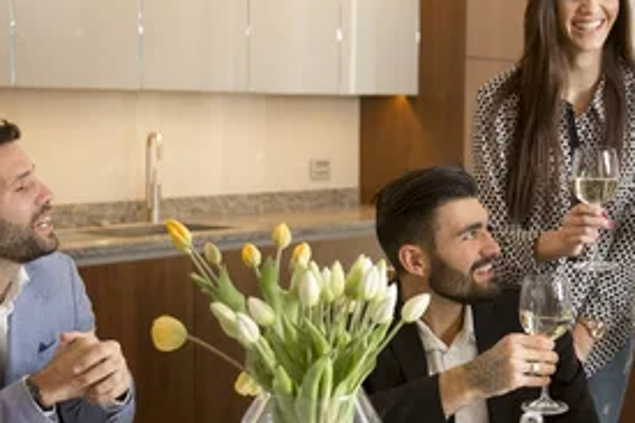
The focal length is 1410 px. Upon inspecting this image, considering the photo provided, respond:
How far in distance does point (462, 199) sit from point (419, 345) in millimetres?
265

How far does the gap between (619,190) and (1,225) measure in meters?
1.26

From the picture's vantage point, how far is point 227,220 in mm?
5659

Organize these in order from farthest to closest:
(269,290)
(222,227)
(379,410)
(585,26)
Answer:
(222,227) > (585,26) > (379,410) > (269,290)

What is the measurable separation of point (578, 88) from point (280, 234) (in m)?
1.37

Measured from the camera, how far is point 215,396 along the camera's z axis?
15.9ft

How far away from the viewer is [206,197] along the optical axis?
5.68m

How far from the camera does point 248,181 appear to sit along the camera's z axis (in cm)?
583

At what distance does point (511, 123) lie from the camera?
2.96 m

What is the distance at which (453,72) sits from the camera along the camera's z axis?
585cm

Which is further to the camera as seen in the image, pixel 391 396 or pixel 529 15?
pixel 529 15

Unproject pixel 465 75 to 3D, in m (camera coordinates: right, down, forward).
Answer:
(0.61, -0.56, 5.81)

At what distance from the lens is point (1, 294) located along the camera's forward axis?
8.43 ft

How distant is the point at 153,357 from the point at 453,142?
72.6 inches

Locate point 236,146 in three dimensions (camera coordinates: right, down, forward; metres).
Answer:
(-0.33, -0.26, 5.78)

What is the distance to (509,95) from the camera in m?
2.97

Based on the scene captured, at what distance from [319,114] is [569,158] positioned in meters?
3.19

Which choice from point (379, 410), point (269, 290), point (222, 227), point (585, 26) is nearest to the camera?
point (269, 290)

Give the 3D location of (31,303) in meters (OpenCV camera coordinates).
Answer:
(-0.52, 0.17, 2.58)

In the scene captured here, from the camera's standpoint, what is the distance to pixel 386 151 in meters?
6.13

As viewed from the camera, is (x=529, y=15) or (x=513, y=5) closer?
(x=529, y=15)

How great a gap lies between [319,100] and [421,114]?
0.44 meters

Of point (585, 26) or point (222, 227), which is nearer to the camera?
point (585, 26)
